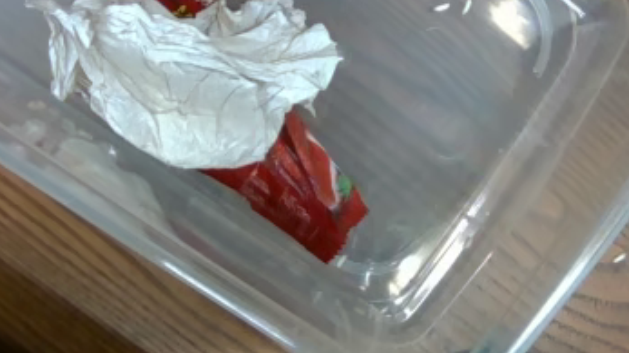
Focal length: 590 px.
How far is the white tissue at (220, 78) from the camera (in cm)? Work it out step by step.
Actual size ≈ 9.5 cm
Edge pixels: (51, 63), (326, 88)
Size in the image = sqrt((326 - 51)^2 + (88 - 63)^2) = 276 px
Depth = focal length * actual size / size in the image = 590 * 9.5 / 276 = 20.3 cm
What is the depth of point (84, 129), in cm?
23.7
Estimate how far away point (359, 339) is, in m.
0.27
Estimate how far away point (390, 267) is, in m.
0.26
